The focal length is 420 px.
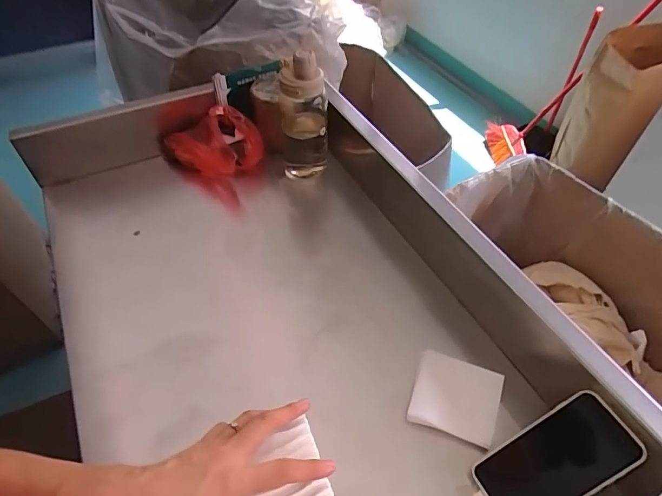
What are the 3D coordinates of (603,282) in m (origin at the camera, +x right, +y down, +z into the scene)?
(0.601, 0.077, 0.936)

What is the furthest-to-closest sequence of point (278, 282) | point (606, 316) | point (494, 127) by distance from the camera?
point (494, 127) > point (606, 316) > point (278, 282)

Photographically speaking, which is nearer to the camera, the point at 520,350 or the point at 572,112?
the point at 520,350

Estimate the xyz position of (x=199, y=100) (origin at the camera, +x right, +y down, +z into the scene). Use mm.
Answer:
(-237, -267, 765)

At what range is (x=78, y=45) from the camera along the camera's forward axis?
1789mm

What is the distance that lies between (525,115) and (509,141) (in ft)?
0.446

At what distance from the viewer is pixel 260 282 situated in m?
0.658

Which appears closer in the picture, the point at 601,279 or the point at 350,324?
the point at 350,324

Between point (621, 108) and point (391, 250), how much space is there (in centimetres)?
134.5

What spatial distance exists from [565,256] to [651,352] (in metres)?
0.259

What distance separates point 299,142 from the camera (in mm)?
738

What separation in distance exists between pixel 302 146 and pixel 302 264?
21.0cm

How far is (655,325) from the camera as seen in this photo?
88.6 cm

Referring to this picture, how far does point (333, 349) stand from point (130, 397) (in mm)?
253

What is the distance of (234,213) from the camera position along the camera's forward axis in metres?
0.789

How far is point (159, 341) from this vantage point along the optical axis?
0.555 meters

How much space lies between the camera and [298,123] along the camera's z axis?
742 mm

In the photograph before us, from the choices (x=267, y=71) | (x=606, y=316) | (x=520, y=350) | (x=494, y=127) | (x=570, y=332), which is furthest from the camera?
(x=494, y=127)

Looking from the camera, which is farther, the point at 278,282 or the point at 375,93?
the point at 375,93

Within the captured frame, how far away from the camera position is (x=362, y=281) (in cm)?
64.1

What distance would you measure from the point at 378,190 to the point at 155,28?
27.83 inches

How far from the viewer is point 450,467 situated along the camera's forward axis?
0.464m

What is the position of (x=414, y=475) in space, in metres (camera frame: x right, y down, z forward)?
(0.091, 0.247, 0.459)
